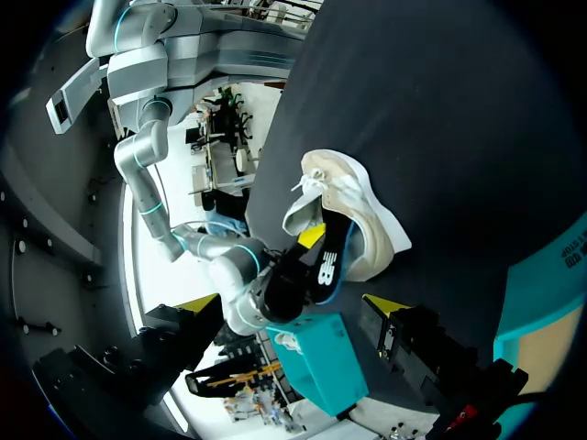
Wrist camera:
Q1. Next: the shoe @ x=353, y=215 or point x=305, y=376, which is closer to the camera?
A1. The shoe @ x=353, y=215

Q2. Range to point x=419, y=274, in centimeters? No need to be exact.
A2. 26 centimeters

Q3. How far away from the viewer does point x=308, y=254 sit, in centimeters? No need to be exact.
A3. 58 centimeters

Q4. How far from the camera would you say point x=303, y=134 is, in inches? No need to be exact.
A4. 19 inches

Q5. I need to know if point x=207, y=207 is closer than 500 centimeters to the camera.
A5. Yes

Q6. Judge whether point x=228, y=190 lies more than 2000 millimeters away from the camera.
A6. Yes

